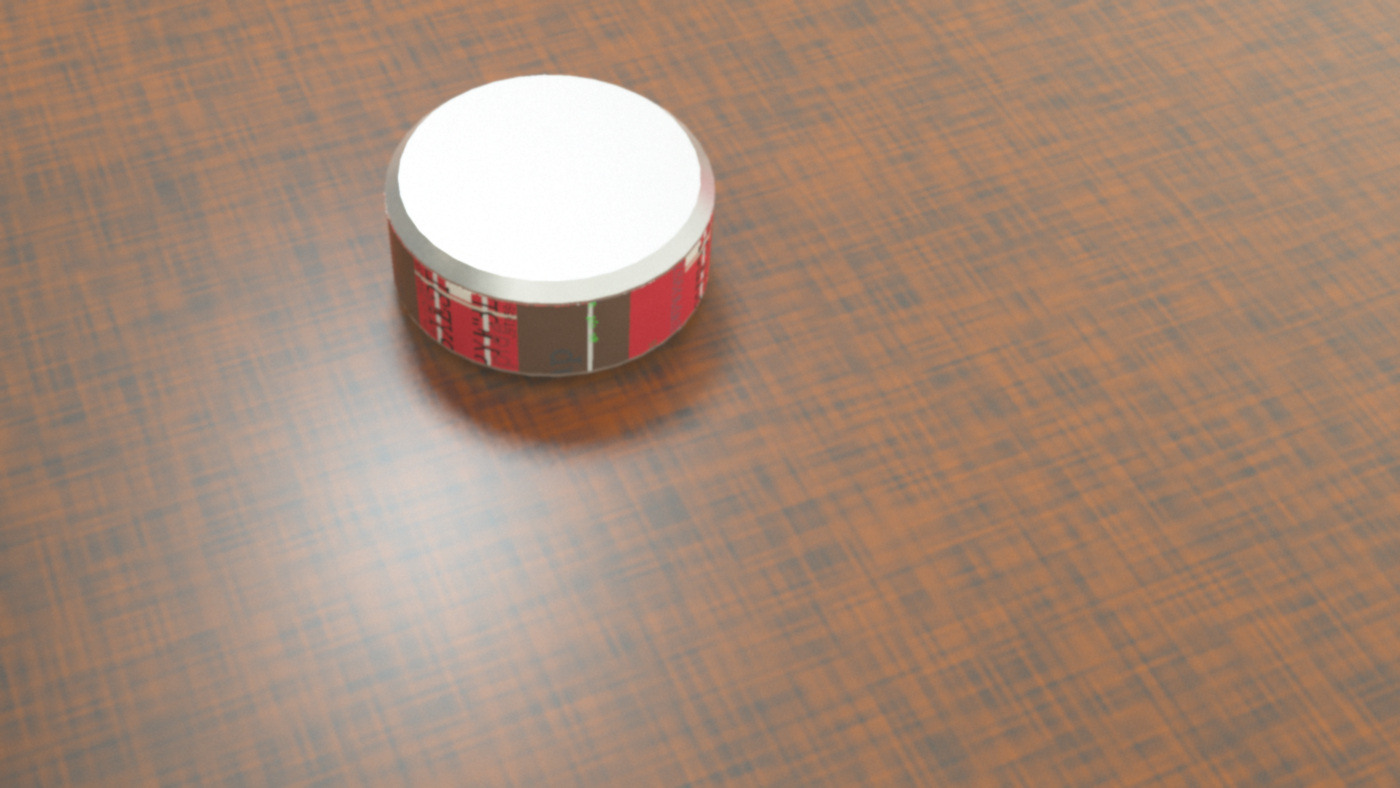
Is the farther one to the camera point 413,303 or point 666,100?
point 666,100

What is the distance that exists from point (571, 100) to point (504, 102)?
18 millimetres

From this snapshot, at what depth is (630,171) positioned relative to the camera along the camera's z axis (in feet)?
1.61

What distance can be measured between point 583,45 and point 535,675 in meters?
0.22

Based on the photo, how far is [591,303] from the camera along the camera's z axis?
466 mm

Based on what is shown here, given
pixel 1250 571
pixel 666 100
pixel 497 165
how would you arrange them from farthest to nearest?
pixel 666 100, pixel 497 165, pixel 1250 571

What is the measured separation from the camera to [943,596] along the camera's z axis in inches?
17.72

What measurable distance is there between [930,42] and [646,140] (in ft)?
0.42

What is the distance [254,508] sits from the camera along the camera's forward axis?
0.46 meters

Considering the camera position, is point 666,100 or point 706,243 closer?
point 706,243

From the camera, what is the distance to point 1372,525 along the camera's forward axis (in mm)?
470

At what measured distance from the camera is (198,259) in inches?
20.11

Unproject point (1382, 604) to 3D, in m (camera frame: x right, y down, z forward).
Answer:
(0.163, 0.050, 0.455)

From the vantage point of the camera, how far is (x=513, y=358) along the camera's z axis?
0.48 m

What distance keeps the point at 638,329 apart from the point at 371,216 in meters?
0.09

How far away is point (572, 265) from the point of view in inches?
18.38

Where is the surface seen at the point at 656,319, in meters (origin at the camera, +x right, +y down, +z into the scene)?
(-0.011, -0.019, 0.484)
